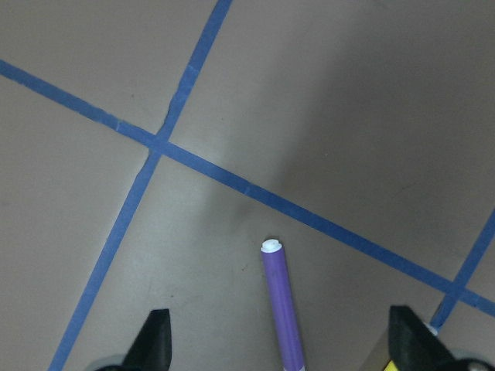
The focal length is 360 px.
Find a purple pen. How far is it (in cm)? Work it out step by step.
Location: (272, 250)
Opposite edges: (272, 307), (293, 304)
Apparent size = √((293 - 272)² + (307 - 304)²) = 21 px
Real size ≈ 1.5 cm
Distance from the camera = focal length · real size / apparent size = 360 · 1.5 / 21 = 25.7 cm
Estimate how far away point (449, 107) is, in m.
0.25
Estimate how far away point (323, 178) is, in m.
0.26
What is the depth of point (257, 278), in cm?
26.6
